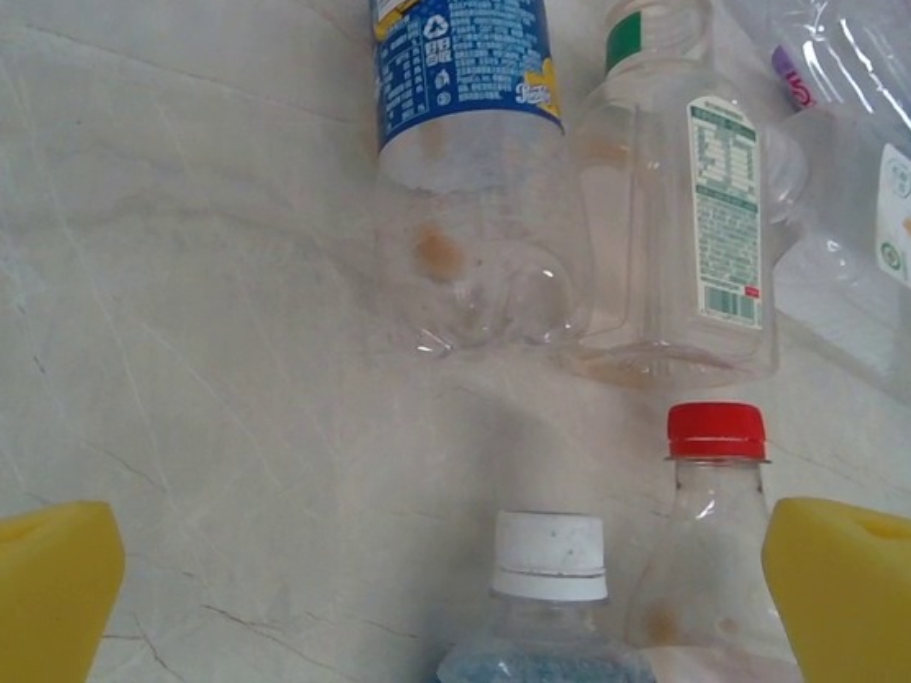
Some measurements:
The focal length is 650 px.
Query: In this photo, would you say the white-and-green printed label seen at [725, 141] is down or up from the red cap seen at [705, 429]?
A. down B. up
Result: B
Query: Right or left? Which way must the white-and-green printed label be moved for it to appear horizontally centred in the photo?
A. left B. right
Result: A
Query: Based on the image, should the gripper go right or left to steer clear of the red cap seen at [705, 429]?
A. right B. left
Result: B
